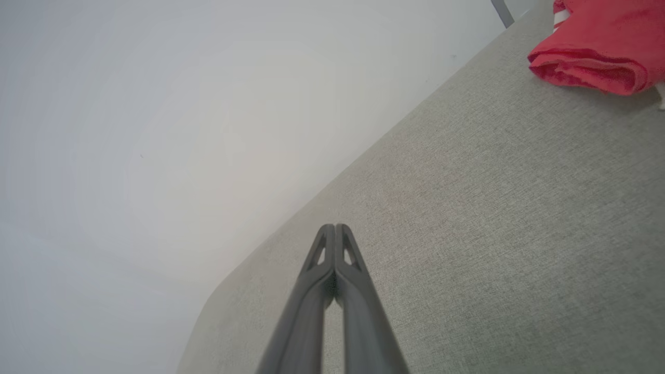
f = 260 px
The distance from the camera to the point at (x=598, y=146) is 16 centimetres.
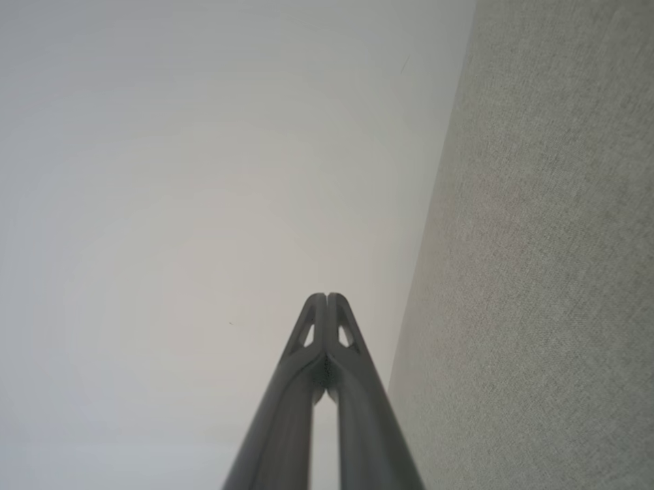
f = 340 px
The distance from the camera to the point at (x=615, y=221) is 14 centimetres.
